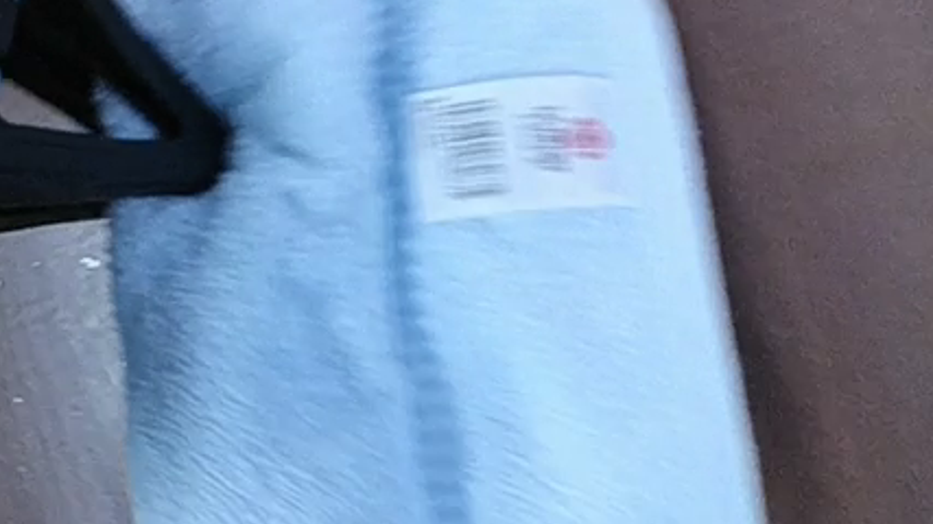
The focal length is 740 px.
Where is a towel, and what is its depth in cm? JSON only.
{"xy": [282, 516], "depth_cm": 13.8}
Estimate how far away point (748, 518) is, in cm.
14.0
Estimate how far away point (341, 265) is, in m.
0.151
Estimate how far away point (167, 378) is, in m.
0.144
